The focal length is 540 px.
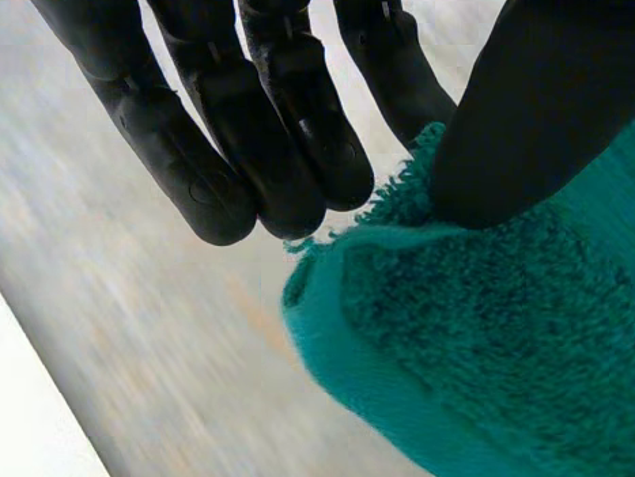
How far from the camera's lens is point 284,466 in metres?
0.51

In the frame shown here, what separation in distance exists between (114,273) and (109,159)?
5.33 inches

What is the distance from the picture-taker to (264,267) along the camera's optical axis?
1.830 ft

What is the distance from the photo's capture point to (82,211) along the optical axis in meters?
0.63

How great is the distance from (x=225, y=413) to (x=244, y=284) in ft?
0.43

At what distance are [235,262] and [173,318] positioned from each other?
89 mm

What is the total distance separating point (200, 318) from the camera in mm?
563

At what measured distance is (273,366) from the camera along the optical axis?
53.3 cm

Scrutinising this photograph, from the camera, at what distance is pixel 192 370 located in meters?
0.55

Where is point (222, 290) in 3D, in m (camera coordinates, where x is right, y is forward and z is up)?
(-0.099, 0.564, -0.054)

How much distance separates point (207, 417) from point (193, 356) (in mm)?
63

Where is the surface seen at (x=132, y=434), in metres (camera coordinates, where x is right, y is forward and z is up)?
(-0.189, 0.555, -0.201)

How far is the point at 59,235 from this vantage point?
2.054 ft

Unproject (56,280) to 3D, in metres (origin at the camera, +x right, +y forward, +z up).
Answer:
(-0.293, 0.615, -0.048)

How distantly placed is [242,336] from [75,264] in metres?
0.22

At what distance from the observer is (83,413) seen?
57.2cm

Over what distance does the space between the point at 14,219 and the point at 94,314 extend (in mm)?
163

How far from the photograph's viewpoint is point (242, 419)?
53.0 cm
